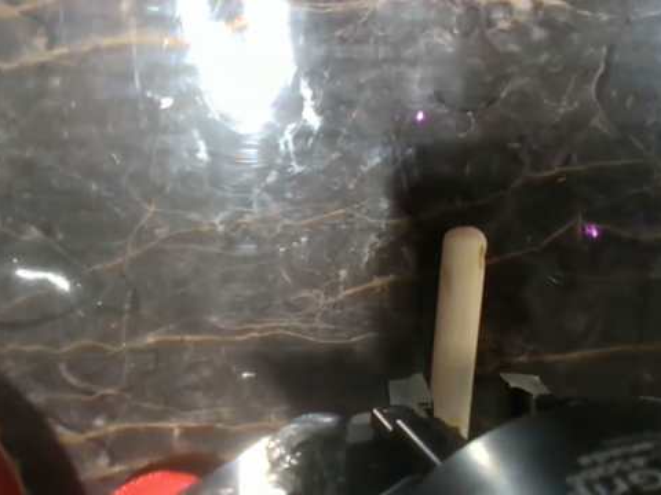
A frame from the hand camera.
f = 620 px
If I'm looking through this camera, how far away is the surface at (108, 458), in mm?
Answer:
232
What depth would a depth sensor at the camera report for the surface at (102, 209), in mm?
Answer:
214
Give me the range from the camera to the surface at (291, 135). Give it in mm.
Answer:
209
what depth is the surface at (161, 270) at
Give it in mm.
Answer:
218
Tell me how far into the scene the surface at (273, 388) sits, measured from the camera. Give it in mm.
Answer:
227
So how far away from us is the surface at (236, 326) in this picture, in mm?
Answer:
222
